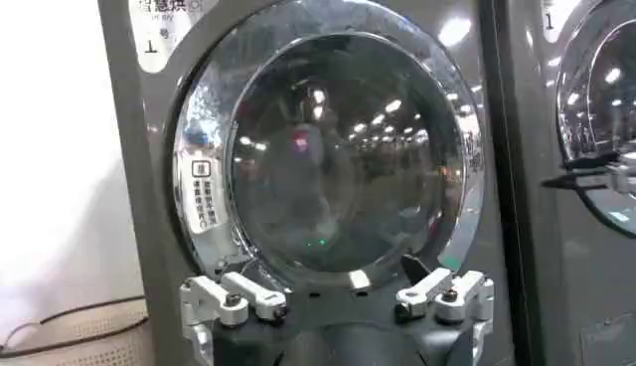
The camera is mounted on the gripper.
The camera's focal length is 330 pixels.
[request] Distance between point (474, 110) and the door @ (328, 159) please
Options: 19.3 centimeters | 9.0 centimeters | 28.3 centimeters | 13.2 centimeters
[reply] 28.3 centimeters
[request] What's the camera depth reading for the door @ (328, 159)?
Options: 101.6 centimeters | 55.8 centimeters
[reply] 55.8 centimeters
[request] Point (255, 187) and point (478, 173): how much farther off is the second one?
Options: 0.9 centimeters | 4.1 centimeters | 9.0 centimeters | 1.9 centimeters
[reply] 9.0 centimeters
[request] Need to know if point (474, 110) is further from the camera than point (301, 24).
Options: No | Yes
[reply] Yes
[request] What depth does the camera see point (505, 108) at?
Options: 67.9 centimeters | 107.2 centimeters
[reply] 67.9 centimeters
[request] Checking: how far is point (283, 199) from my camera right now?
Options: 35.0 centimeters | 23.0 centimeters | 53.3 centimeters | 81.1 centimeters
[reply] 53.3 centimeters
